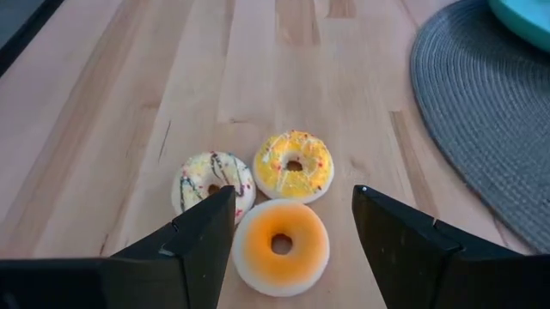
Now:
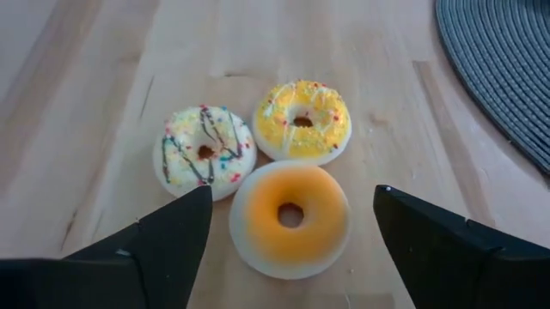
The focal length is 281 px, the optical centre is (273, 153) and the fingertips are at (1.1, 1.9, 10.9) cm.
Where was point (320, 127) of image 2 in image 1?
[307, 172]
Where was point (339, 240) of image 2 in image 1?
[320, 265]
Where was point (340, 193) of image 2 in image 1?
[321, 227]
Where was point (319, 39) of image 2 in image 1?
[310, 90]
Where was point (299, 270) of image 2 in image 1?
[287, 289]
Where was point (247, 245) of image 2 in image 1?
[247, 268]
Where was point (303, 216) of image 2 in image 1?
[292, 245]
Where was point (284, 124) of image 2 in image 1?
[278, 169]
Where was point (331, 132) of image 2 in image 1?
[316, 176]
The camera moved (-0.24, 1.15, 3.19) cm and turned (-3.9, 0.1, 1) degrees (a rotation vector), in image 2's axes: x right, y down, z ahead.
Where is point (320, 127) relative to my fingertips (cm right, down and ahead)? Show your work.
In image 1: (307, 172)
Lens distortion: small
Without the rotation = (307, 172) rotated by (3.9, -0.1, -1) degrees = (307, 152)
Shift in y = 152 - 127 = 25 px
Pixels from centre = 152 - 153 = -1 px
Depth = (focal length * move down - pixels from centre * move ahead) / shift = (281 * 1.15 - (-1) * 3.19) / 25 = (323.15 - (-3.19)) / 25 = 326.34 / 25 = 13.1 cm
Right of the camera = (x - centre x) * depth / focal length = (320 - 273) * 13.1 / 281 = 2.2 cm
Down from the camera = (y - centre y) * depth / focal length = (127 - 153) * 13.1 / 281 = -1.2 cm
From the fingertips = (right, down, depth) - fingertips = (2.2, -1.2, 13.1) - (1.1, 1.9, 10.9) = (1.1, -3.1, 2.2) cm
Between the fingers? no
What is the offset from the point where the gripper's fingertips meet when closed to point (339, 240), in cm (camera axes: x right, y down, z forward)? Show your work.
In image 1: (320, 265)
Lens distortion: small
Without the rotation = (320, 265) rotated by (3.9, -0.1, -1) degrees = (320, 243)
Shift in x = 320 - 339 = -19 px
Pixels from centre = 320 - 273 = 47 px
Depth = (focal length * move right - pixels from centre * move ahead) / shift = (281 * (-0.24) - 47 * 3.19) / (-19) = (-67.44 - 149.93) / (-19) = -217.37 / (-19) = 11.4 cm
Right of the camera = (x - centre x) * depth / focal length = (339 - 273) * 11.4 / 281 = 2.7 cm
Down from the camera = (y - centre y) * depth / focal length = (240 - 153) * 11.4 / 281 = 3.5 cm
From the fingertips = (right, down, depth) - fingertips = (2.7, 3.5, 11.4) - (1.1, 1.9, 10.9) = (1.6, 1.6, 0.5) cm
Between the fingers? maybe
